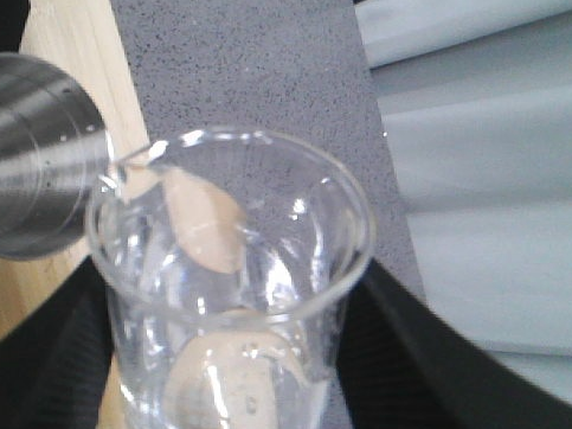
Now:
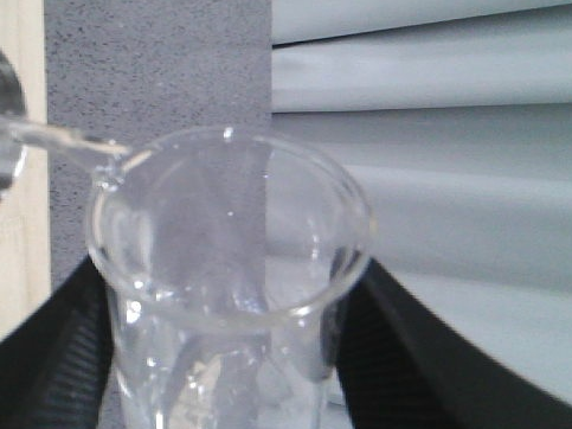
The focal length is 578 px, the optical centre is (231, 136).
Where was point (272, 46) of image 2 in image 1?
[354, 1]
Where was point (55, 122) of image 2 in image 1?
[156, 131]
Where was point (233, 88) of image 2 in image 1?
[323, 54]
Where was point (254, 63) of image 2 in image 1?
[338, 23]
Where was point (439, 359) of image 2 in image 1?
on the gripper
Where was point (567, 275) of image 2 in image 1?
out of view
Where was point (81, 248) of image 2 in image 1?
hidden
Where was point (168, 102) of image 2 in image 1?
[260, 85]
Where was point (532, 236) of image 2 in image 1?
out of view
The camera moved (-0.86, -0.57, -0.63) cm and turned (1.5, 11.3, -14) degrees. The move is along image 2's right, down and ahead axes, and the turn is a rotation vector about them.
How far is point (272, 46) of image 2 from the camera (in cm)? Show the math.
Same point in image 1: (354, 1)
Lens distortion: small
With the camera's turn undone = (354, 1) rotated by (-1.5, -11.3, 14) degrees = (265, 39)
Shift in x = 265 - 272 = -7 px, too small to triangulate
Depth by eye: about 60.9 cm
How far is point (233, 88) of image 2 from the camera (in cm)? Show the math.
Same point in image 1: (323, 54)
Lens distortion: small
With the camera's turn undone = (323, 54) rotated by (-1.5, -11.3, 14) degrees = (224, 81)
Shift in x = 224 - 233 = -9 px, too small to triangulate
Depth by eye: about 52.8 cm
